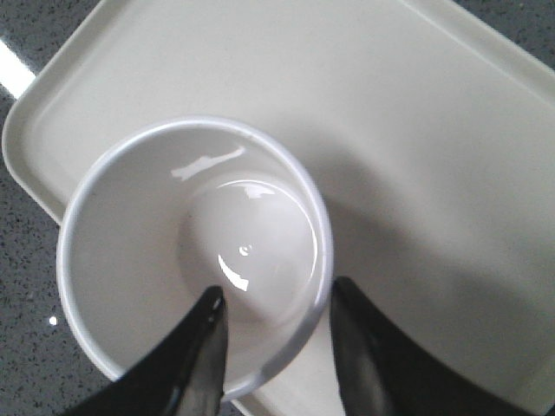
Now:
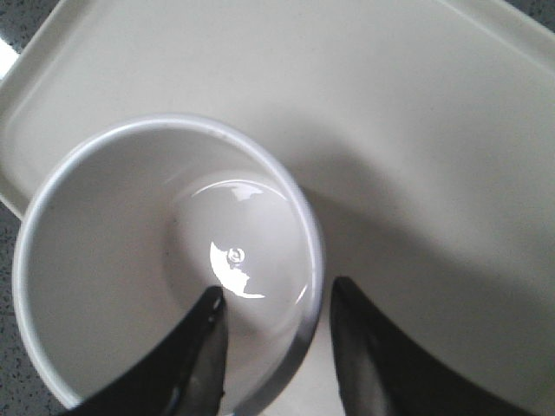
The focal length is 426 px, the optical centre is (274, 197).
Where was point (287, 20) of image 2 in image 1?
[299, 38]
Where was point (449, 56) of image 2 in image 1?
[444, 76]
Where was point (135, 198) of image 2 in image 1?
[160, 192]
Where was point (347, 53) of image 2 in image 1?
[352, 70]
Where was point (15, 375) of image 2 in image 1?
[30, 359]
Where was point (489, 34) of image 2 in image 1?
[480, 58]
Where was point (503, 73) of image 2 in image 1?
[491, 93]
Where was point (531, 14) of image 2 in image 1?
[517, 41]
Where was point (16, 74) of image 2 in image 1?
[46, 76]
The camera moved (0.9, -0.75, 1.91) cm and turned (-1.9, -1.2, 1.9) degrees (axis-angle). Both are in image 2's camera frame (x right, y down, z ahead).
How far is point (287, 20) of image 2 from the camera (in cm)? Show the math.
Match in image 1: (299, 38)
Lens distortion: small
With the camera's turn undone = (299, 38) rotated by (1.9, 1.2, -1.9) degrees = (303, 21)
Shift in x = 303 - 287 = 16 px
Pixels from centre = 303 - 274 = 29 px
Depth = (focal length × move right - pixels from centre × move ahead) / shift = (426 × 0.9 - 29 × 1.91) / 16 = (383.4 - 55.39) / 16 = 328.01 / 16 = 20.5 cm
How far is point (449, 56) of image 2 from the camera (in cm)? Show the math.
Match in image 1: (444, 76)
Lens distortion: small
With the camera's turn undone = (444, 76) rotated by (1.9, 1.2, -1.9) degrees = (452, 54)
Shift in x = 452 - 449 = 3 px, too small to triangulate
Depth ≈ 19.8 cm
